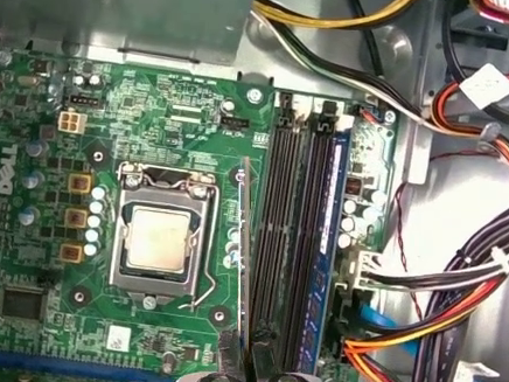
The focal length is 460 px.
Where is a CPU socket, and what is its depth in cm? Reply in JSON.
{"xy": [165, 212], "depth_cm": 24.0}
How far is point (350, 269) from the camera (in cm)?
22.8
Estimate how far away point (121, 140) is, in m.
0.24
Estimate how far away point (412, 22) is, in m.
0.26
